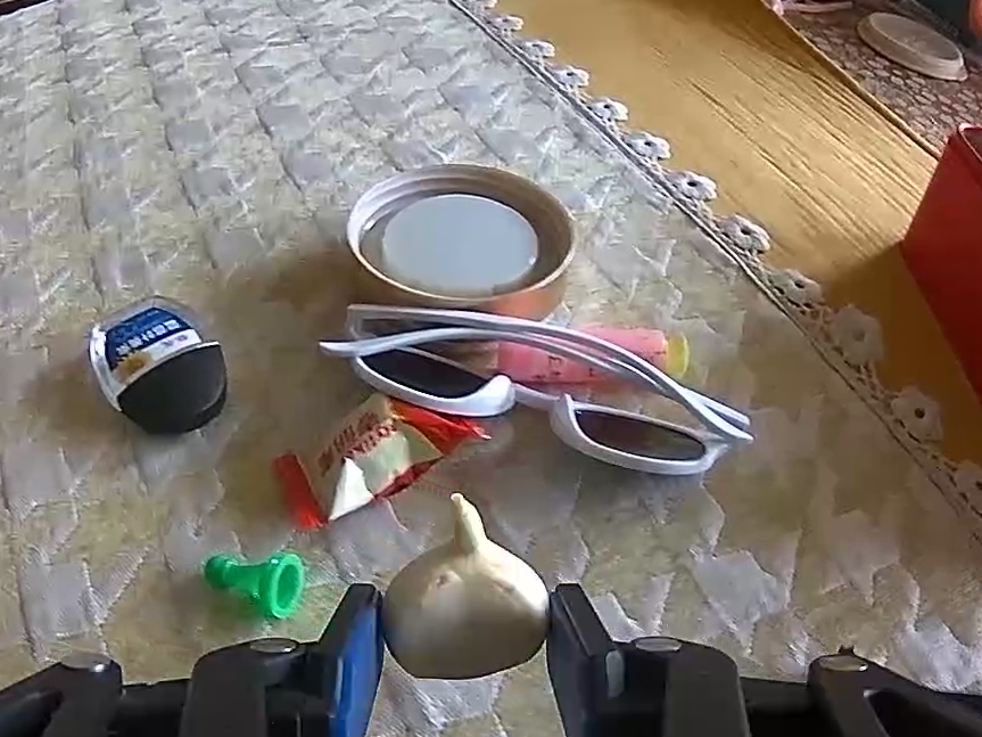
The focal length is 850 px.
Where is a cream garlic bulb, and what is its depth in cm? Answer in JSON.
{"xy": [464, 612], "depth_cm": 14.0}
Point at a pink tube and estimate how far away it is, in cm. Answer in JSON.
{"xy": [593, 361], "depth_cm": 25.1}
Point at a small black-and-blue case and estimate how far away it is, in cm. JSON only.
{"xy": [161, 373], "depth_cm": 25.0}
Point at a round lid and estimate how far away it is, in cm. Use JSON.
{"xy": [462, 242], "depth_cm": 29.2}
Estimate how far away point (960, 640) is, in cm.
21.7
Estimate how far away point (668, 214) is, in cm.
34.5
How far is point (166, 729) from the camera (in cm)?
8.9
